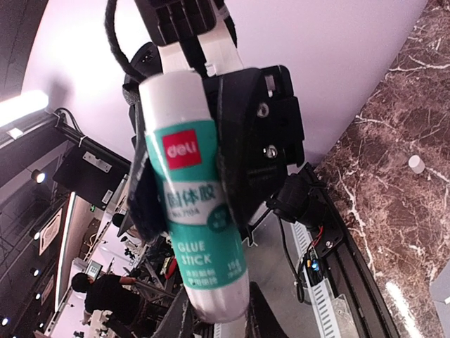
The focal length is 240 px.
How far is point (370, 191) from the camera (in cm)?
40.0
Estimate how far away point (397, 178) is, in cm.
34.8
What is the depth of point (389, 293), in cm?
25.6
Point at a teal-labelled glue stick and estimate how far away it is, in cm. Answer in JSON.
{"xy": [181, 133], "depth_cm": 7.0}
